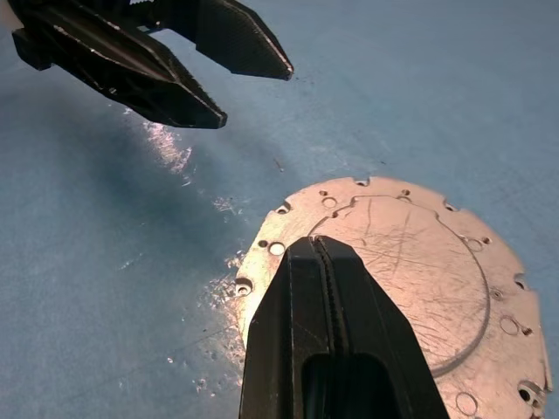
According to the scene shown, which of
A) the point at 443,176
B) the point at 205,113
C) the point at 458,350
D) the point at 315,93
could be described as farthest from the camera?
the point at 315,93

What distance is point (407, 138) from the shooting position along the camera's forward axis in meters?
0.22

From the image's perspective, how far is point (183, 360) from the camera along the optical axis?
0.463 ft

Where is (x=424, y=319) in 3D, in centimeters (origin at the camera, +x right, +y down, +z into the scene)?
(4.6, 3.4, 10.5)

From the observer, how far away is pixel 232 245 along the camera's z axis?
17.3 cm

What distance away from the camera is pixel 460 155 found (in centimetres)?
20.9

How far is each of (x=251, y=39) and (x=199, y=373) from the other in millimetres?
142

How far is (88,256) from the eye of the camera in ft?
0.57

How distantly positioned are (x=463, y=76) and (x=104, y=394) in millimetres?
303

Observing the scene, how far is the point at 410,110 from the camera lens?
0.24 metres

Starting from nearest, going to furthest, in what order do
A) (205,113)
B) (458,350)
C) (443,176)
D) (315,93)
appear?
(458,350)
(205,113)
(443,176)
(315,93)

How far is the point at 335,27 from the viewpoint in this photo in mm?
310

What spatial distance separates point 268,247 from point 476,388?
76 mm

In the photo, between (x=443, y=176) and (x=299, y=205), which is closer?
(x=299, y=205)

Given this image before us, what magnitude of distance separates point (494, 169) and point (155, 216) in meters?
0.20

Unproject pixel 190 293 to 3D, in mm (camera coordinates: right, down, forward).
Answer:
(-38, 39, 158)

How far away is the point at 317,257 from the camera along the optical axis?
0.262ft

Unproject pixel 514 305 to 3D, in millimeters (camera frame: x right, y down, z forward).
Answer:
(77, 31, 109)

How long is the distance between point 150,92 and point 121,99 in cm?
1.7

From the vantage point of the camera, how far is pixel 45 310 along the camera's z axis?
0.16 metres

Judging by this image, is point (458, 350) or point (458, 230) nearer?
point (458, 350)

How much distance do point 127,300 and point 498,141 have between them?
23.4cm
